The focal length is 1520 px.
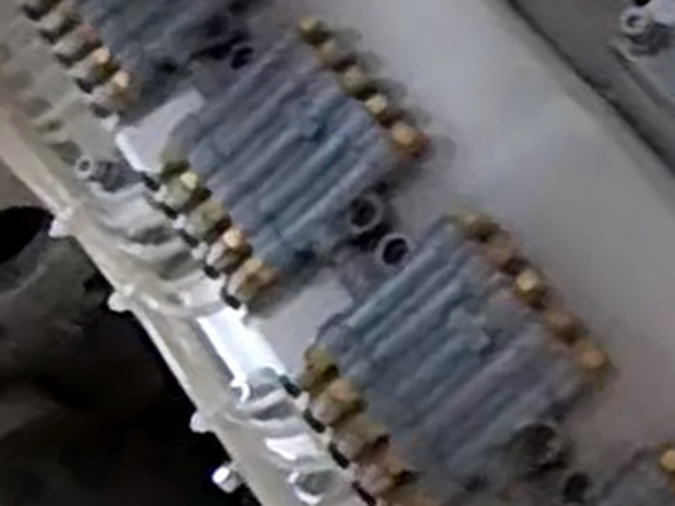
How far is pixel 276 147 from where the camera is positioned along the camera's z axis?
559 mm

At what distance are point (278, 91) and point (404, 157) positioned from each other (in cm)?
6.0

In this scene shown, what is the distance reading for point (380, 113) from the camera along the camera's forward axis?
21.44 inches

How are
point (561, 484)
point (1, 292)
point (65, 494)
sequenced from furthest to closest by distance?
point (1, 292), point (65, 494), point (561, 484)

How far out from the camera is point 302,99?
22.01 inches

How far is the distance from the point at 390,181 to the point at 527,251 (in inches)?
2.34

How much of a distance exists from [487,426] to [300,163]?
0.129m

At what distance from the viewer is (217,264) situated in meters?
0.555

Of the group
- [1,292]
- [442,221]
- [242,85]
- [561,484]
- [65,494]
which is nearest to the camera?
[561,484]

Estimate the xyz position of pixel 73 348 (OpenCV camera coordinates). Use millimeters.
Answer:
(-218, 79, 1271)

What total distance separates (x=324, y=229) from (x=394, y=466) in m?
0.090

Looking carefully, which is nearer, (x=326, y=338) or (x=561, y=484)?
(x=561, y=484)

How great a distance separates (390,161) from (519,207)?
2.03 inches

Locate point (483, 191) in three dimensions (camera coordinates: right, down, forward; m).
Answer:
(0.050, -0.021, 0.520)

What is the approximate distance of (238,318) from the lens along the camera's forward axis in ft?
1.822

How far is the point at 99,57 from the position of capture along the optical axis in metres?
0.623

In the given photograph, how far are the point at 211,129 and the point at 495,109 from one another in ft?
0.358

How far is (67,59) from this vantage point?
0.630 meters

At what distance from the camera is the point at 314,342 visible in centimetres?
52.4

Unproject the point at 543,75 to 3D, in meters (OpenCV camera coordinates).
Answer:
(0.075, -0.065, 0.551)

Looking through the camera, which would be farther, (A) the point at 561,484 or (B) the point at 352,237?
(B) the point at 352,237

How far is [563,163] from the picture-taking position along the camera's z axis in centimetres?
52.4
